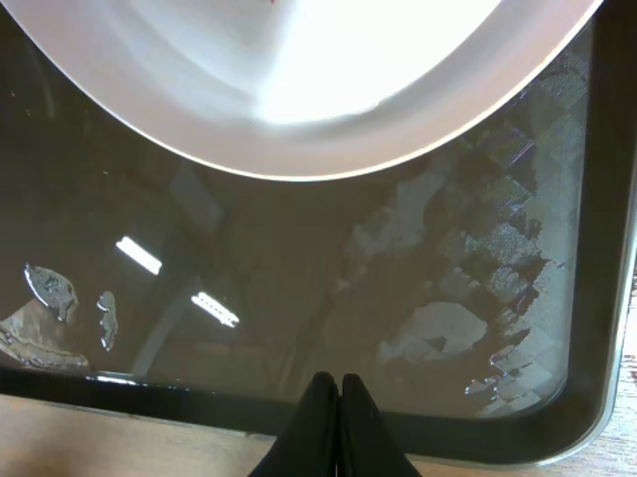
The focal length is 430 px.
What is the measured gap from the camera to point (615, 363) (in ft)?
0.506

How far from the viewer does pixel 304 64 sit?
148mm

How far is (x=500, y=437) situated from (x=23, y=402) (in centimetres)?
34.5

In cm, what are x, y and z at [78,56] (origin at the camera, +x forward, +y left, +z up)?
(15.3, 8.4, 6.4)

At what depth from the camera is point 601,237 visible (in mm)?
141

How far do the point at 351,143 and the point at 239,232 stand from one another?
71mm

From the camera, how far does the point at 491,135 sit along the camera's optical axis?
0.453 ft

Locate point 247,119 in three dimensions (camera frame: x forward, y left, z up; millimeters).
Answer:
(161, 26, 44)

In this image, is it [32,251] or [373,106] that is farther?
[32,251]

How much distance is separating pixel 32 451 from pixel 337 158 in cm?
40.2

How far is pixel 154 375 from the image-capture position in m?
0.264

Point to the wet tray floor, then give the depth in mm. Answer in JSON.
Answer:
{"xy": [311, 292], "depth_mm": 194}

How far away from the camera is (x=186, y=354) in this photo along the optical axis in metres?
0.244

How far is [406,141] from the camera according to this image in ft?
0.438

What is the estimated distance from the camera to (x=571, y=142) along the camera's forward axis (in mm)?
131

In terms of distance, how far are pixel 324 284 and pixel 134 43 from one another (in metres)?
0.119

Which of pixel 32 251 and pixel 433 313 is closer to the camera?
pixel 433 313
